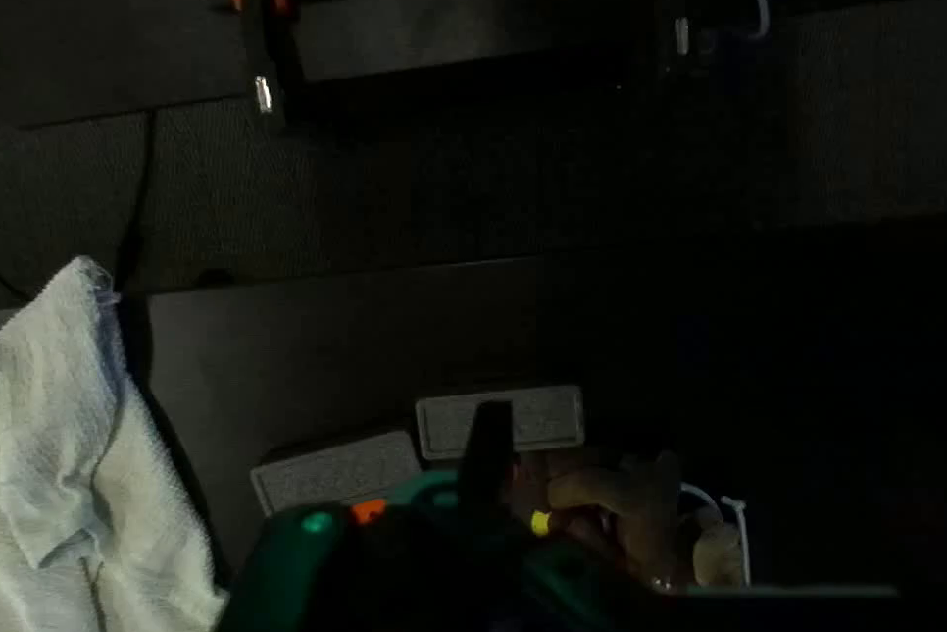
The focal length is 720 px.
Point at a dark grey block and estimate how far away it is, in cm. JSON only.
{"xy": [347, 473], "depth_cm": 54.7}
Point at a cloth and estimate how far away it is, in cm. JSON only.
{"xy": [90, 594], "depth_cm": 56.9}
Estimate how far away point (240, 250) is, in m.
1.27
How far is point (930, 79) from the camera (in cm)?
123.2
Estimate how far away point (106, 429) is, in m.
0.54
